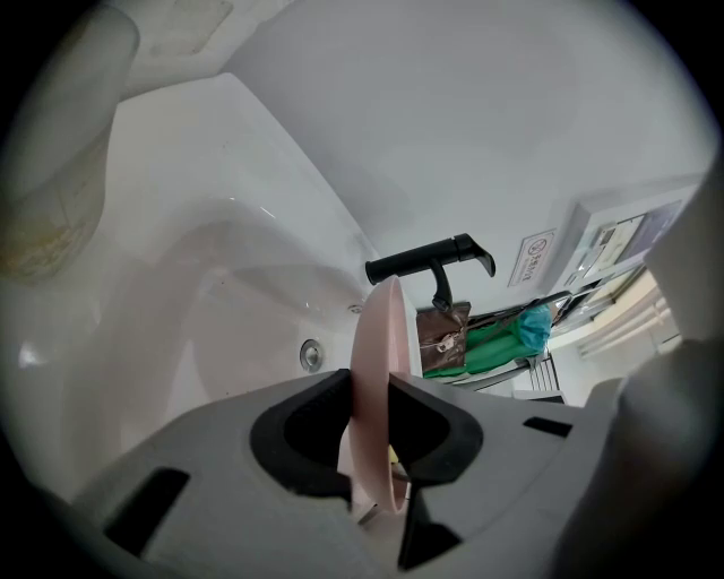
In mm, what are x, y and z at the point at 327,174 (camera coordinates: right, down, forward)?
(-56, -182, 242)

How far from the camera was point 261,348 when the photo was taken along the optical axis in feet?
0.70

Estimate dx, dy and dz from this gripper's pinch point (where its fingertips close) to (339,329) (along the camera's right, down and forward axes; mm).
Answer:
(-56, 35, 244)

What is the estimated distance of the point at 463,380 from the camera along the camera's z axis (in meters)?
0.70

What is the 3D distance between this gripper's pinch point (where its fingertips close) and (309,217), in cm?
17.4

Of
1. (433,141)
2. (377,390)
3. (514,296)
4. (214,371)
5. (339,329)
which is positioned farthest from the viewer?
(514,296)

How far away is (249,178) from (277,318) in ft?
0.64

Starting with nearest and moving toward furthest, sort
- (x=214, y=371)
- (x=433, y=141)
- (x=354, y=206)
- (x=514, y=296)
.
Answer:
1. (x=214, y=371)
2. (x=433, y=141)
3. (x=354, y=206)
4. (x=514, y=296)

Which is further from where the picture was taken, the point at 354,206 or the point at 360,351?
the point at 354,206

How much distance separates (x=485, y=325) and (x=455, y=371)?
10.50 inches

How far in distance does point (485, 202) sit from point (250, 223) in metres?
0.39

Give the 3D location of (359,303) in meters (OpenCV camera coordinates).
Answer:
(-0.005, 0.026, 0.286)

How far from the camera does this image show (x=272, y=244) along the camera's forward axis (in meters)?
0.17

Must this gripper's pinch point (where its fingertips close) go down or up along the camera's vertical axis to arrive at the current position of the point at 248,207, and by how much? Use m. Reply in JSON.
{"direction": "up", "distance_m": 0.125}

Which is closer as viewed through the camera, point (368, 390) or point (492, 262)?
point (368, 390)

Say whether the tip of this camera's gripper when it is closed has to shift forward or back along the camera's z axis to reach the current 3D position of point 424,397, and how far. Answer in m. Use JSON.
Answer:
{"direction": "back", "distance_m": 0.043}

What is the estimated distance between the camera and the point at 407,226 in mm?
331

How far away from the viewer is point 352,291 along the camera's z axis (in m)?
0.26

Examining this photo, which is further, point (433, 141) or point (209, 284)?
point (433, 141)

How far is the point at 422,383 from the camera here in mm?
80

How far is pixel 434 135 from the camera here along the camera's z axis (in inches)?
7.49

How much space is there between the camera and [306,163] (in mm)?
187

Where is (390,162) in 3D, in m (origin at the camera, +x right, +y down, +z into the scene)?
(0.044, -0.196, 0.229)

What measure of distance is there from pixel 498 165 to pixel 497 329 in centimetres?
69.0

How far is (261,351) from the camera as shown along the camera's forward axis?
0.692 ft

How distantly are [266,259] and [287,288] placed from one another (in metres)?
0.06

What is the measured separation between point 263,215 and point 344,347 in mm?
320
